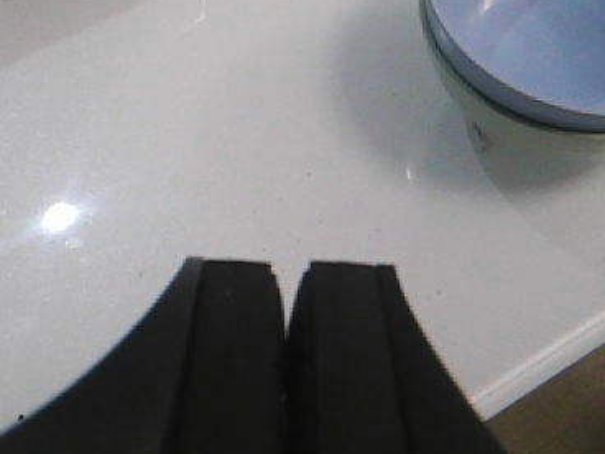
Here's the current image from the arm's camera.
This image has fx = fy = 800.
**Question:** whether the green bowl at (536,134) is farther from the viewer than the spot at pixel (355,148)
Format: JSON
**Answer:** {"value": false}

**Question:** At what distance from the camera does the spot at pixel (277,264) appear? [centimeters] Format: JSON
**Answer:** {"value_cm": 35.3}

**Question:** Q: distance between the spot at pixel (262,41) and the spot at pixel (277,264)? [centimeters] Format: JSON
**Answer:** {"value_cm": 12.0}

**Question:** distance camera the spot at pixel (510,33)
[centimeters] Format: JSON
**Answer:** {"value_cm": 37.0}

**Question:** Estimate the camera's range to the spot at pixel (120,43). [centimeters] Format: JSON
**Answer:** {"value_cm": 40.8}

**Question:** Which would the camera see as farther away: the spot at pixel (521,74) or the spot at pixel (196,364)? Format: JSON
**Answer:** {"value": "spot at pixel (521,74)"}

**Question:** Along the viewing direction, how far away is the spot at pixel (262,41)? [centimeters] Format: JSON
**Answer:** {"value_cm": 40.2}

